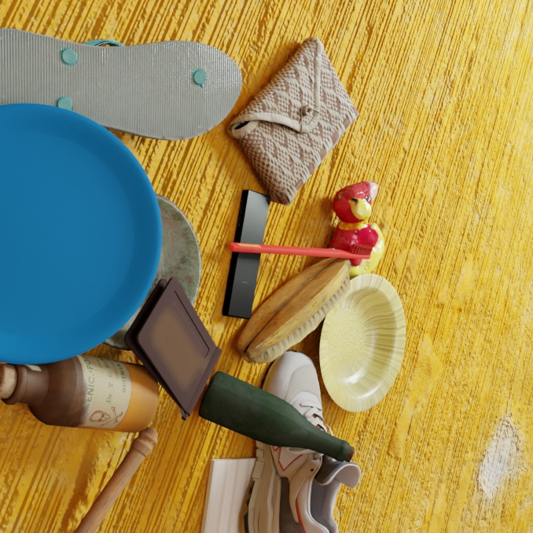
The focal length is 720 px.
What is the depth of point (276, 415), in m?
0.768
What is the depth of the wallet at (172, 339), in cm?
71.9
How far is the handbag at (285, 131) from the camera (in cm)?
87.4
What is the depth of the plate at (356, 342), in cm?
97.7
